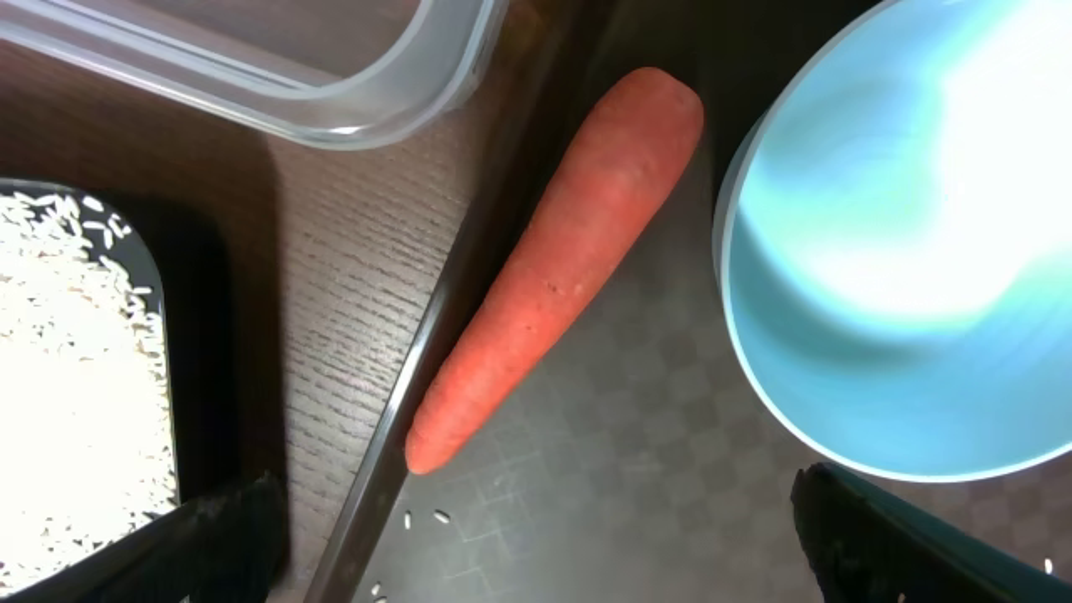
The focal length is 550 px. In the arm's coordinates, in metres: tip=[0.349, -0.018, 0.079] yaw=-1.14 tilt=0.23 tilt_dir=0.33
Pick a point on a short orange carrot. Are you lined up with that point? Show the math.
Short orange carrot: at (553, 275)
Going straight down, the gripper lands at: (531, 368)
Error right in the image ~ 0.005 m
Error up in the image ~ 0.028 m
Image right, in the arm's axes = (cos(yaw), sin(yaw)) = (cos(-1.14), sin(-1.14)) = (0.418, -0.909)
Image up, in the arm's axes = (-sin(yaw), cos(yaw)) = (0.909, 0.418)
Move = error right * image right + error up * image up = 0.005 * (0.418, -0.909) + 0.028 * (0.909, 0.418) = (0.028, 0.007) m
Target = tip + move = (0.349, -0.018) + (0.028, 0.007) = (0.377, -0.011) m
Length of the move = sqrt(0.028**2 + 0.007**2) = 0.029 m
Lined up (within 0.02 m)? 0.029 >= 0.02, so no
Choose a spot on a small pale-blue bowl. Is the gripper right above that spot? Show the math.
Small pale-blue bowl: at (907, 252)
Going straight down, the gripper lands at: (531, 368)
Error right in the image ~ 0.117 m
Error up in the image ~ 0.032 m
Image right, in the arm's axes = (cos(yaw), sin(yaw)) = (cos(-1.14), sin(-1.14)) = (0.418, -0.909)
Image up, in the arm's axes = (-sin(yaw), cos(yaw)) = (0.909, 0.418)
Move = error right * image right + error up * image up = 0.117 * (0.418, -0.909) + 0.032 * (0.909, 0.418) = (0.078, -0.093) m
Target = tip + move = (0.349, -0.018) + (0.078, -0.093) = (0.427, -0.111) m
Length of the move = sqrt(0.078**2 + (-0.093)**2) = 0.121 m
Lined up (within 0.02 m)? 0.121 >= 0.02, so no
